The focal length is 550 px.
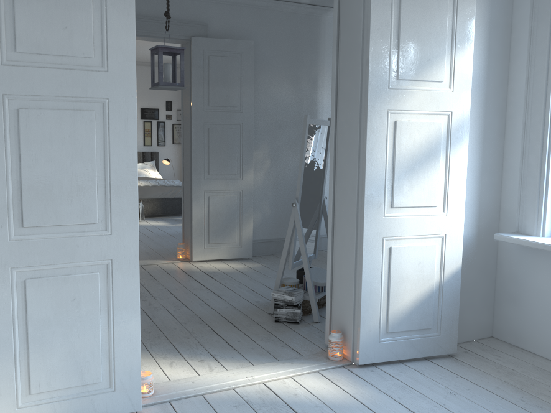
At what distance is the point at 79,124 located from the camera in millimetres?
2354

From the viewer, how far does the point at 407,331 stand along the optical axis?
10.8 feet

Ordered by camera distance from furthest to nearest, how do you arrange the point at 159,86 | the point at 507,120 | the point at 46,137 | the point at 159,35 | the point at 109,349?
the point at 159,35, the point at 159,86, the point at 507,120, the point at 109,349, the point at 46,137

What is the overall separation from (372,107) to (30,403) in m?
2.23

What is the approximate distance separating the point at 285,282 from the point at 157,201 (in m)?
5.44

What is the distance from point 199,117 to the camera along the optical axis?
5.72m

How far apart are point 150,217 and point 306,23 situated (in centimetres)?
444

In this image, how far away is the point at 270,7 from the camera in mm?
6001

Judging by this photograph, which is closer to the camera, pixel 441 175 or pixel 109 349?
pixel 109 349

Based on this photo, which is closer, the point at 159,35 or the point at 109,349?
the point at 109,349

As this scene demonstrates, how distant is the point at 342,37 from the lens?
3226 mm

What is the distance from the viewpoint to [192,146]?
573 cm

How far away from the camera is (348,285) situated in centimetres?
328

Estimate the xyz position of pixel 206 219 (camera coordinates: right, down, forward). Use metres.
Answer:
(-0.73, 0.14, 5.88)

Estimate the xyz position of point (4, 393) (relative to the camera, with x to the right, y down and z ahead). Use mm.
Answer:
(-1159, 800, 2339)

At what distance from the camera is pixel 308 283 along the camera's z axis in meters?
4.00

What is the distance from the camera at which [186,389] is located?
9.43 feet

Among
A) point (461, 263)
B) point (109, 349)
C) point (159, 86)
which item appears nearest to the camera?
point (109, 349)

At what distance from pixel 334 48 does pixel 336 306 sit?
5.13 feet

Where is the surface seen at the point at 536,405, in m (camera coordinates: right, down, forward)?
(1.32, 1.00, 2.81)

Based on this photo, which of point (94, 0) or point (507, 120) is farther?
point (507, 120)

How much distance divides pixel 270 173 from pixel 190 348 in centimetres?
309

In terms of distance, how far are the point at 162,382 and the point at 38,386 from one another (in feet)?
2.36
